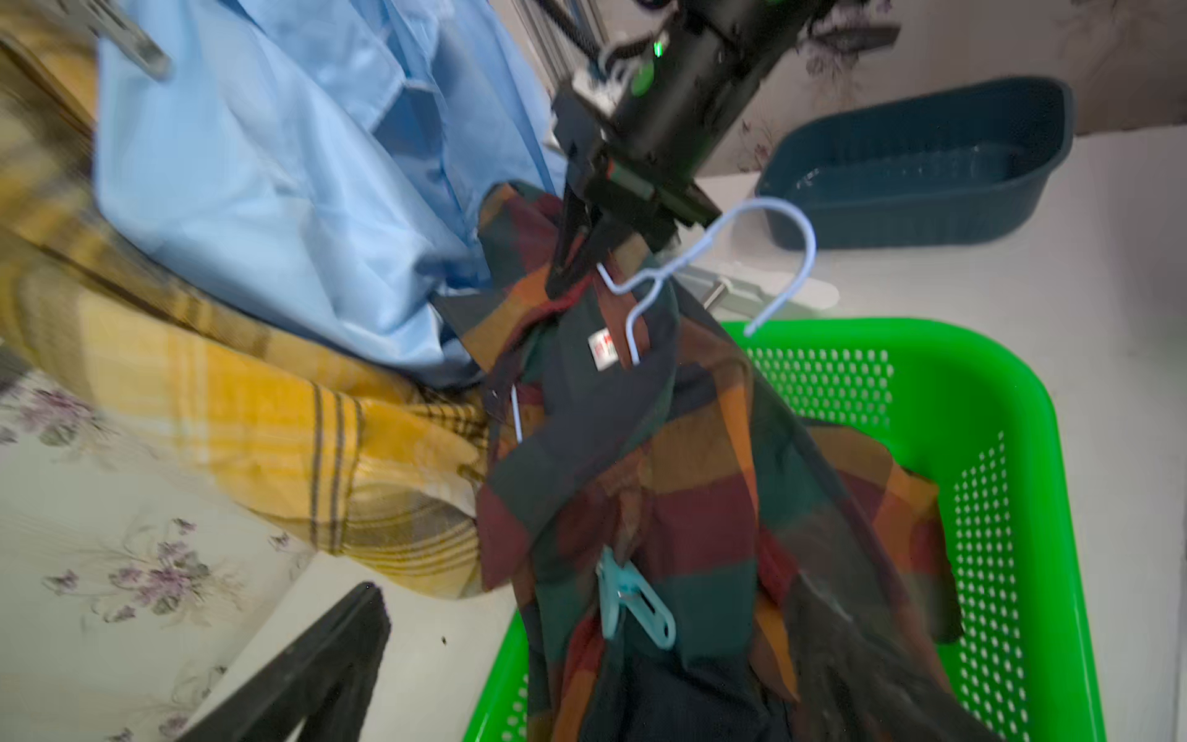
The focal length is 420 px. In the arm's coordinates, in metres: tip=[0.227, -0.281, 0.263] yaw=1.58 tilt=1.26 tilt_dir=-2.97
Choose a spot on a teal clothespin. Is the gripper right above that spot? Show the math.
Teal clothespin: pixel (624, 588)
Where the gripper would land: (732, 690)
Offset right in the image: about -0.040 m
Offset up in the image: about 0.039 m
Image right, in the arm's axes = (cos(yaw), sin(yaw)) = (cos(1.58), sin(1.58)) = (-0.009, 1.000)
Image up, in the arm's axes = (-sin(yaw), cos(yaw)) = (-1.000, -0.009)
Move = offset right * image right + offset up * image up = -0.040 * (-0.009, 1.000) + 0.039 * (-1.000, -0.009) = (-0.039, -0.040) m
Goal = tip + move = (0.227, -0.281) + (-0.039, -0.040) = (0.188, -0.321) m
Length of the move = sqrt((-0.039)^2 + (-0.040)^2) = 0.056 m
Lined up (within 0.02 m)? 0.056 >= 0.02, so no
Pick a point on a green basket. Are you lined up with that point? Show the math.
Green basket: pixel (921, 382)
Where the gripper would land: (732, 690)
Offset right in the image: about 0.148 m
Offset up in the image: about 0.150 m
Image right, in the arm's axes = (cos(yaw), sin(yaw)) = (cos(1.58), sin(1.58)) = (-0.009, 1.000)
Image up, in the arm's axes = (-sin(yaw), cos(yaw)) = (-1.000, -0.009)
Move = offset right * image right + offset up * image up = 0.148 * (-0.009, 1.000) + 0.150 * (-1.000, -0.009) = (-0.151, 0.147) m
Goal = tip + move = (0.227, -0.281) + (-0.151, 0.147) = (0.076, -0.134) m
Length of the move = sqrt((-0.151)^2 + 0.147^2) = 0.211 m
Lined up (within 0.02 m)? 0.211 >= 0.02, so no
